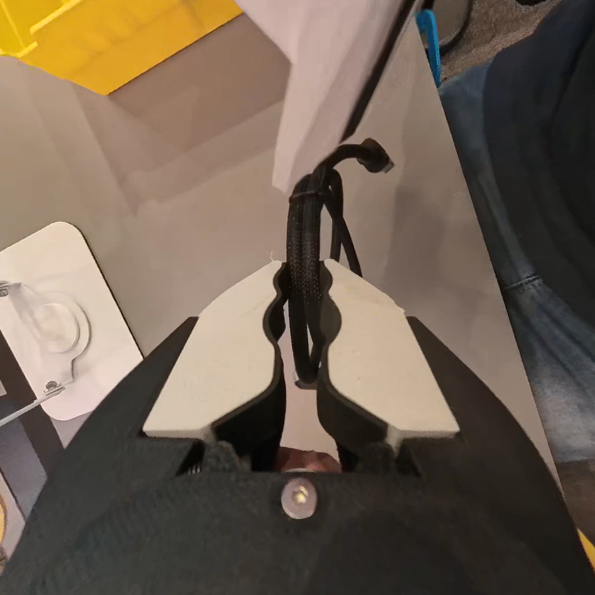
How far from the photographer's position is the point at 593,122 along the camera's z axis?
0.229 m

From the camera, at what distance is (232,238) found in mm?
333

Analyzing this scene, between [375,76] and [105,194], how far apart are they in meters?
0.361

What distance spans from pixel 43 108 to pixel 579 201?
1.823ft

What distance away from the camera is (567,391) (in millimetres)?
327

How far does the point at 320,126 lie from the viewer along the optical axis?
0.082 metres

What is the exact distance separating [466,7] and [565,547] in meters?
1.195

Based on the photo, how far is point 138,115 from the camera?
0.323m

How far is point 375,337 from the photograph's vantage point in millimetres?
86

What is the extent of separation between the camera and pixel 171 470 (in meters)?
0.058

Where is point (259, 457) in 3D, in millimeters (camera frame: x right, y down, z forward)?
(-23, 94, 184)

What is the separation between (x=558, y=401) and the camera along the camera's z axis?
0.333 m

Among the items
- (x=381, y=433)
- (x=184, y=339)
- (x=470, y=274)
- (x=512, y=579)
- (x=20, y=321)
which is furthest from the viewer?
(x=20, y=321)

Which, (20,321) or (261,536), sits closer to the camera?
(261,536)

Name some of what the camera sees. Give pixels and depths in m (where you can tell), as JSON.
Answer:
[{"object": "clear fitting", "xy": [55, 318]}, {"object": "yellow bin", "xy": [98, 6], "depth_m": 0.221}]

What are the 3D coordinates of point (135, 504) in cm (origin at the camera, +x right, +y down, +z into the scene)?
(-2.6, 3.3, 5.0)

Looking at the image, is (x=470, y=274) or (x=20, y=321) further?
(x=20, y=321)

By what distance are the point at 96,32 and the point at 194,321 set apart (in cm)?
30.1
